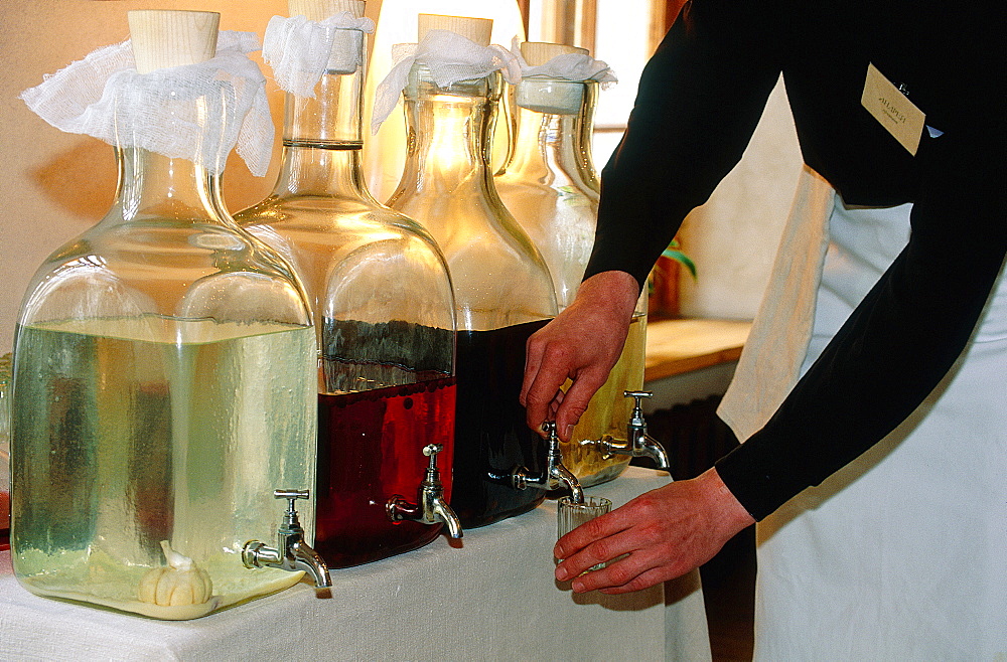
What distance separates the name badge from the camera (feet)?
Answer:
5.1
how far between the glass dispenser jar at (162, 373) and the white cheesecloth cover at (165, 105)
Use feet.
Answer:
0.7
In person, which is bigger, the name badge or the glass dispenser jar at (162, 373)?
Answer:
glass dispenser jar
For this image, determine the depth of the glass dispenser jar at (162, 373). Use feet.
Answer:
4.0
